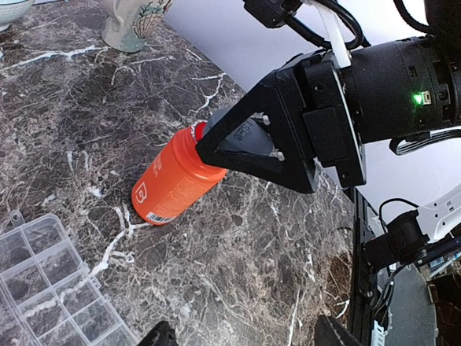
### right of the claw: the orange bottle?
no

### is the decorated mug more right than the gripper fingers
no

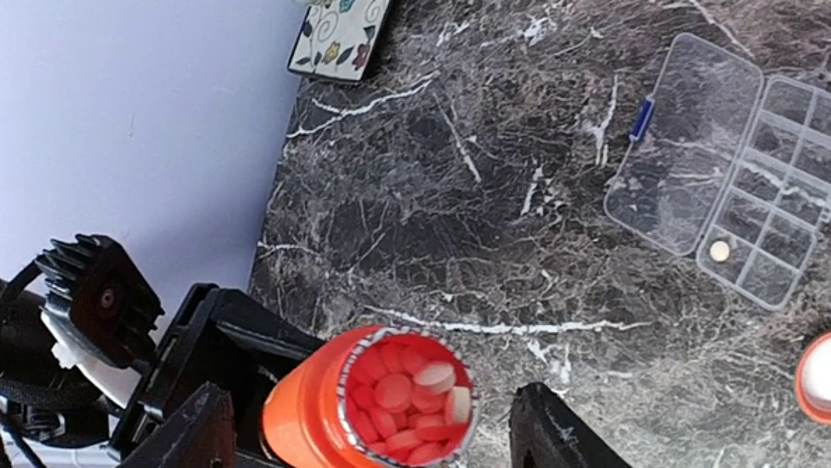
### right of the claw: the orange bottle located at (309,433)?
no

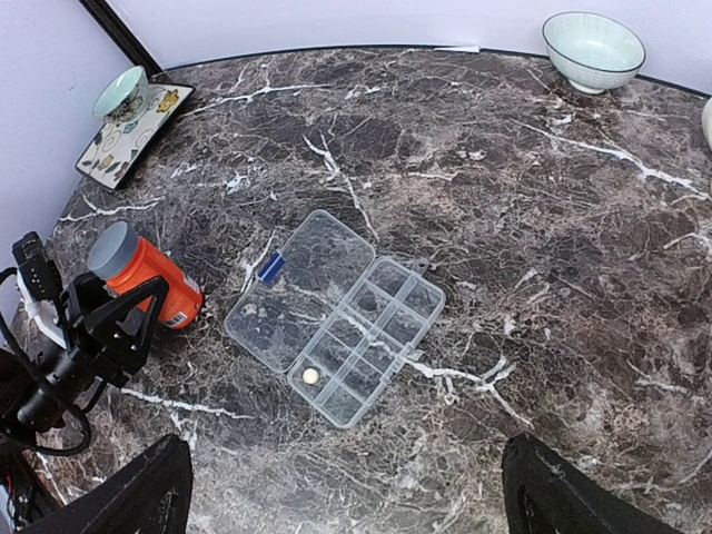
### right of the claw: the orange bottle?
no

